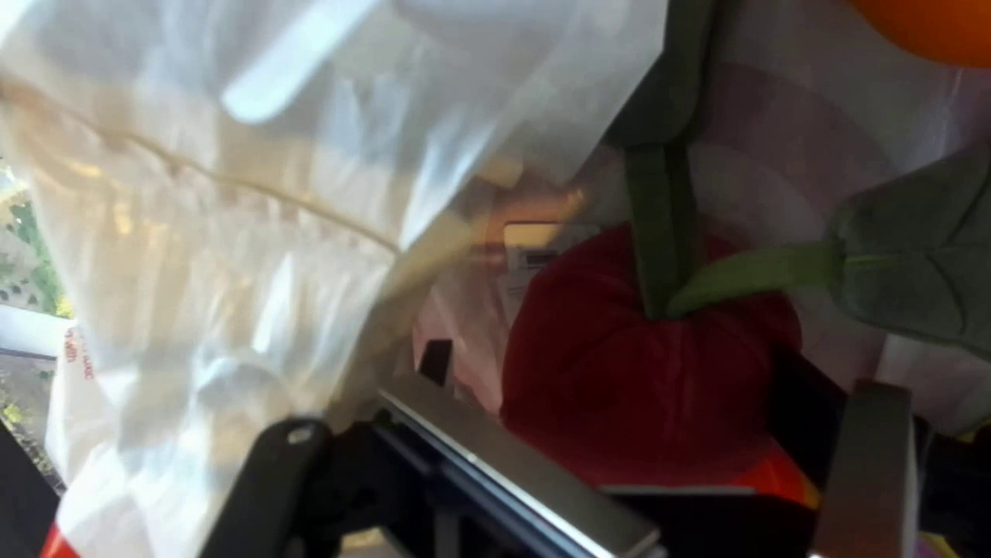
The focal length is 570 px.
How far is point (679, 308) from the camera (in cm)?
14.8
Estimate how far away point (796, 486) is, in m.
0.15
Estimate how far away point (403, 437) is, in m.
0.10
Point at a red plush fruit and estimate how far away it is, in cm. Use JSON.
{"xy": [651, 363], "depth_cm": 14.6}
